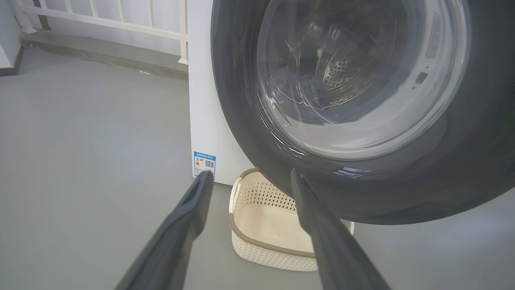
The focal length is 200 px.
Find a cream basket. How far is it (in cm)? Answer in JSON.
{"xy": [273, 238], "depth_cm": 54.6}
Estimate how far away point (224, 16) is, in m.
0.34
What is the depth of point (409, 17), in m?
0.34
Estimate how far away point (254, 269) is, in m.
0.47
